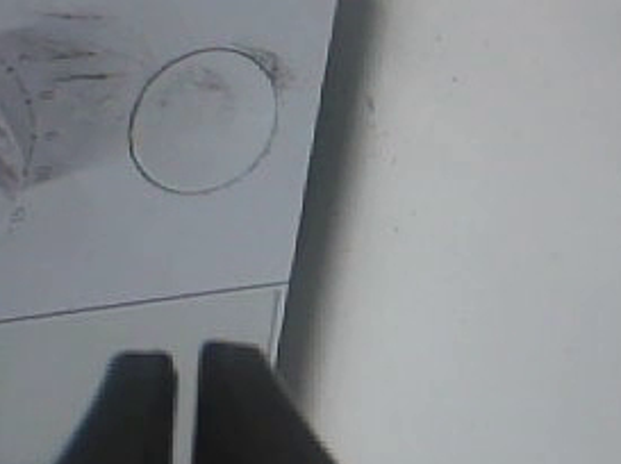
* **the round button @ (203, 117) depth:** 0.25 m
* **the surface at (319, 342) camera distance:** 0.31 m
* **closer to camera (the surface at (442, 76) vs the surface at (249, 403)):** The surface at (249, 403)
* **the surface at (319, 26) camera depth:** 0.25 m
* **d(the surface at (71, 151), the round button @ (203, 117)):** 0.03 m
